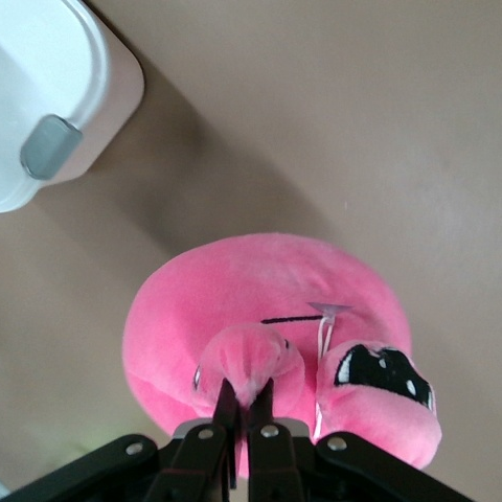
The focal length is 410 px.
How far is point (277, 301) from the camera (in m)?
0.190
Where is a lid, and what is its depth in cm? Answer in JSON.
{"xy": [24, 65], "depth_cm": 37.0}
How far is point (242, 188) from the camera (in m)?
0.524
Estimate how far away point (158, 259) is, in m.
0.565
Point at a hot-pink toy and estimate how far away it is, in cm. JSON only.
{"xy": [247, 309], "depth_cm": 18.9}
